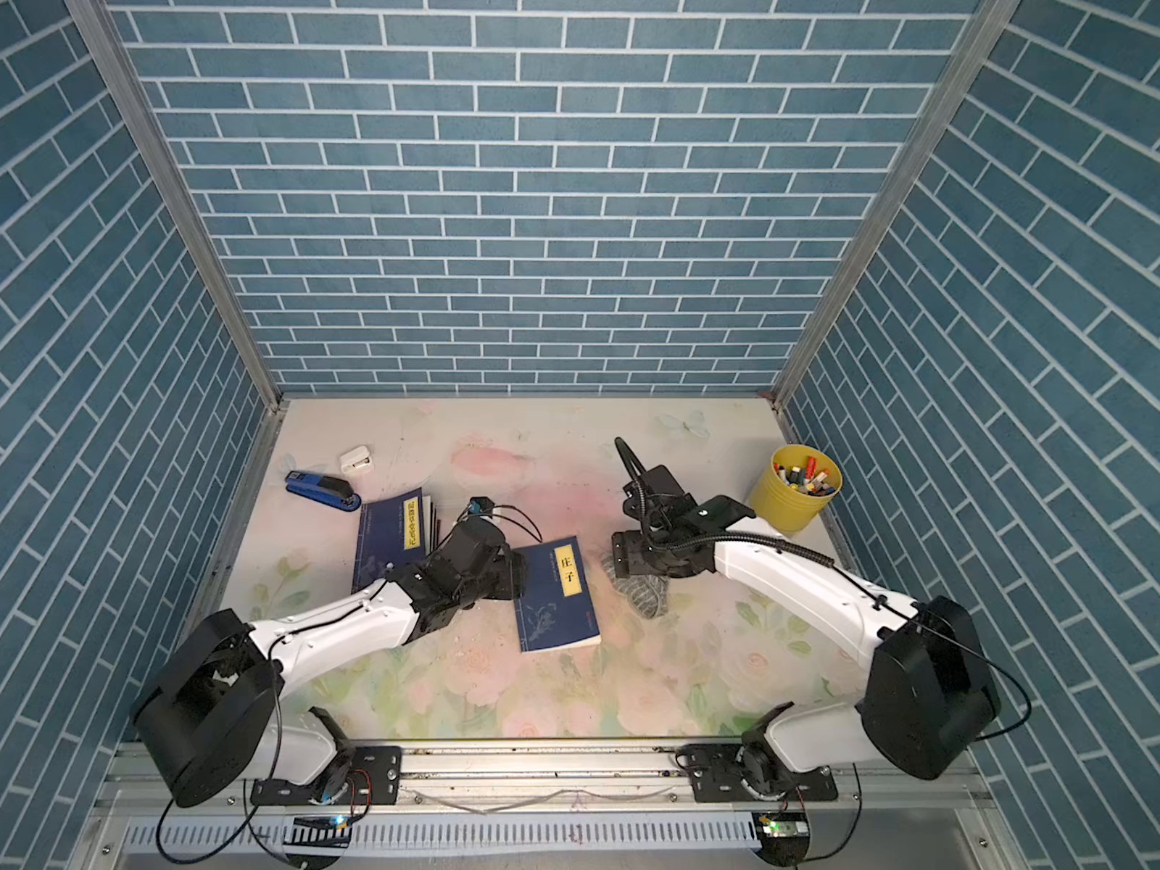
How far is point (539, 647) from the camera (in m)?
0.855
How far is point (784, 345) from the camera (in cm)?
117.5
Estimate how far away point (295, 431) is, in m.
1.181
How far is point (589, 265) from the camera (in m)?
1.014
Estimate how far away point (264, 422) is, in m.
1.244
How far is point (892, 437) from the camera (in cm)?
91.8
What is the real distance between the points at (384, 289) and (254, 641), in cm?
76.6
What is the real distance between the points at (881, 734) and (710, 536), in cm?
22.0
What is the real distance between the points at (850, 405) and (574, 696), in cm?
75.5
